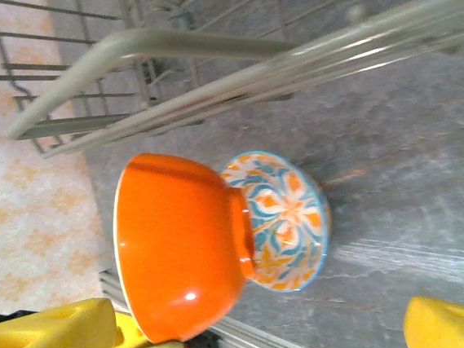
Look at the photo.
<question>Going by the image alone, is the bright orange bowl at pixel (180, 244) on the right or the left of the multicolour patterned bowl at pixel (286, 218)? Format: JSON</question>
<answer>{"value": "left"}</answer>
<question>to bring the bright orange bowl at pixel (180, 244) to the multicolour patterned bowl at pixel (286, 218), closer to camera or farther from camera? Format: JSON</question>
<answer>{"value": "farther"}</answer>
